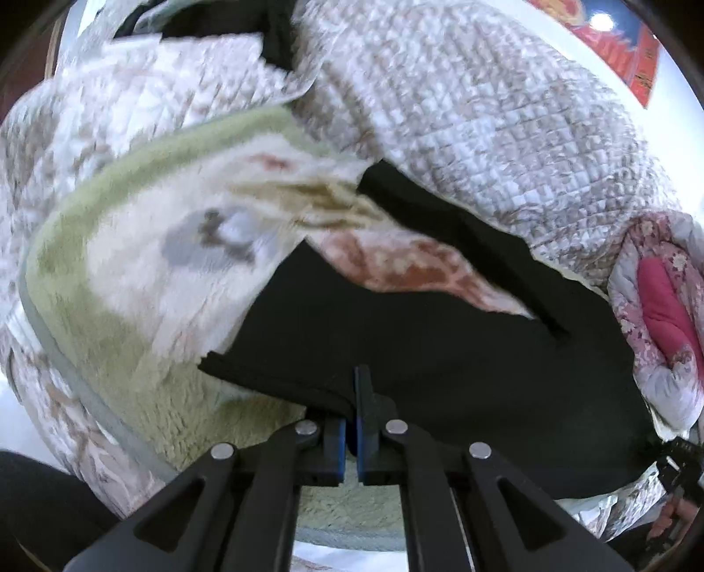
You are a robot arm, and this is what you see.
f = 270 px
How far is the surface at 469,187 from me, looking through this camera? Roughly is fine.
about 44 centimetres
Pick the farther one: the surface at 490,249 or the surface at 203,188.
the surface at 490,249
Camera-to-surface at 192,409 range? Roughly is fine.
about 11 centimetres
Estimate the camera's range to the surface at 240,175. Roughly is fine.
about 24 centimetres
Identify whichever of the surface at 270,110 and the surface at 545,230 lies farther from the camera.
the surface at 545,230
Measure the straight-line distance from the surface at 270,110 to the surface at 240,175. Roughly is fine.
about 16 centimetres
